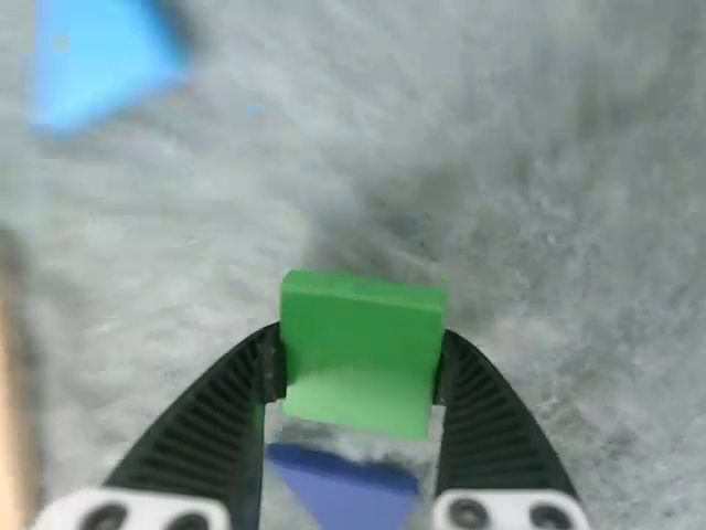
The scene depth at the spot at <181, 496> is 0.076 metres.
From the lens, the spot at <420, 63> is about 0.107 metres away.
As far as I can tell, the spot at <367, 416> is 0.121 metres from the camera.
